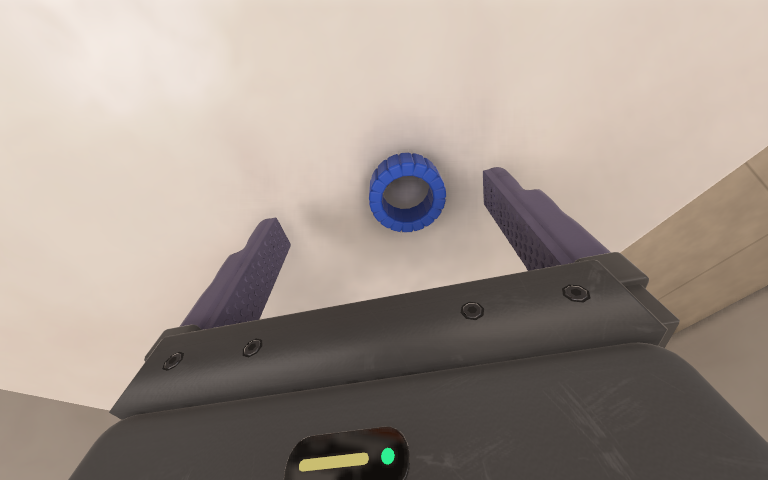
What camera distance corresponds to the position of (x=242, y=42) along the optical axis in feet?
0.408

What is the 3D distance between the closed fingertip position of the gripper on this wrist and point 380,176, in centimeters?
1.9

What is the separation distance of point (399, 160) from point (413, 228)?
0.040 metres

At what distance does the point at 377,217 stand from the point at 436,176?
0.039m

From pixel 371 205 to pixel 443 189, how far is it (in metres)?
0.040

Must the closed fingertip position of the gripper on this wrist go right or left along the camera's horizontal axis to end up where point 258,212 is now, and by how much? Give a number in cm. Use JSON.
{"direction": "left", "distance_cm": 7.6}

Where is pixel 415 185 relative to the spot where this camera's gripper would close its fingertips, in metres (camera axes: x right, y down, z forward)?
(0.021, -0.016, 0.014)

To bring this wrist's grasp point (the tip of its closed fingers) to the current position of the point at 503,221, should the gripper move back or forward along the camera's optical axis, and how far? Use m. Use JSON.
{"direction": "back", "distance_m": 0.030}

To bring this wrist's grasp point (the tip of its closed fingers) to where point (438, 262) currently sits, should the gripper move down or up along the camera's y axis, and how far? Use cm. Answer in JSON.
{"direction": "down", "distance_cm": 3.2}

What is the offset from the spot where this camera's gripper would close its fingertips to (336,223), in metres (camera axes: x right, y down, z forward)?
(-0.028, 0.006, 0.028)

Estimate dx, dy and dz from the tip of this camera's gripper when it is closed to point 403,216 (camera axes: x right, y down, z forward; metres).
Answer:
(0.014, 0.002, 0.014)

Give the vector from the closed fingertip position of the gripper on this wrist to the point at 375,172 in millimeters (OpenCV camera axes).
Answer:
(-2, -21, 2)

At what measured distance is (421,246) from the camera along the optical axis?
0.192 metres

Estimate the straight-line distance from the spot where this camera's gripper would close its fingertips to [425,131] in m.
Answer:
0.048

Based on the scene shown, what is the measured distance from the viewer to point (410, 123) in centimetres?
14.6

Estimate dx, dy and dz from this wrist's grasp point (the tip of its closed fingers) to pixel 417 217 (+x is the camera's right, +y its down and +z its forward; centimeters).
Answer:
(2.2, 0.3, 0.9)

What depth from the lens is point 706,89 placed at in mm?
139

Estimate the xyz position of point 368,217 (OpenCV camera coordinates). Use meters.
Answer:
(-0.010, -0.014, 0.178)

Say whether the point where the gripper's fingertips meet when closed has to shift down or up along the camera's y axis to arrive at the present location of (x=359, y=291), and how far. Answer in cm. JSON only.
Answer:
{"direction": "down", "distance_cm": 5.6}

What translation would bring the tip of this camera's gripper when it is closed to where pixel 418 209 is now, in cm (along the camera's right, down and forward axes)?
(2.3, -0.2, 1.6)
